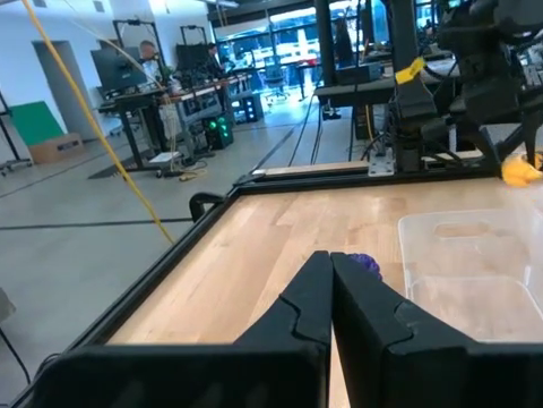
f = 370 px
left or right to line up w/ the container at pixel (498,277)? right
Along the tool's pointing axis, how far past the tip is the container at pixel (498,277), in cm? Number only. 25.8
In the gripper's frame, what's the up/down move from the current aim to the container at pixel (498,277), in cm? Number only. Count down as positive. 15.5
